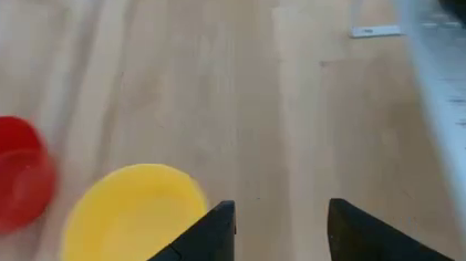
Tell me whether the yellow bowl at <126, 222> is left or right of the end effector. left
In the gripper's frame of reference, is the yellow bowl at <126, 222> up or down from the jaws' axis, and how much? Answer in cm. down by 11.9
How far must I push the gripper forward so the fingertips line up with the yellow bowl at <126, 222>? Answer in cm. Leave out the unit. 18.8
